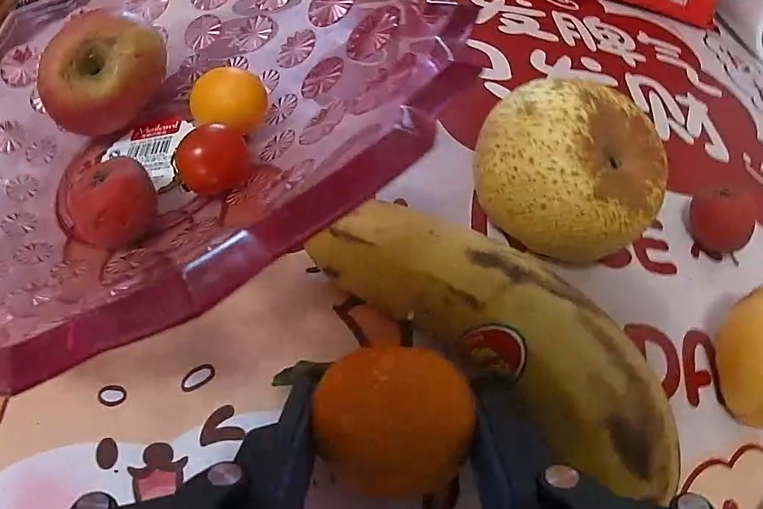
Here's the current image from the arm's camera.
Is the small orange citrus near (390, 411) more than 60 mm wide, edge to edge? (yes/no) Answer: No.
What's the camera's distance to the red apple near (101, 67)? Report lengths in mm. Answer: It's roughly 154 mm from the lens.
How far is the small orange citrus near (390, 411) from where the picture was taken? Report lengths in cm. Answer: The small orange citrus near (390, 411) sits about 9 cm away.
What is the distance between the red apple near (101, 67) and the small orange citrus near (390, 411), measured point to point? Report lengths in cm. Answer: About 19 cm, straight-line.
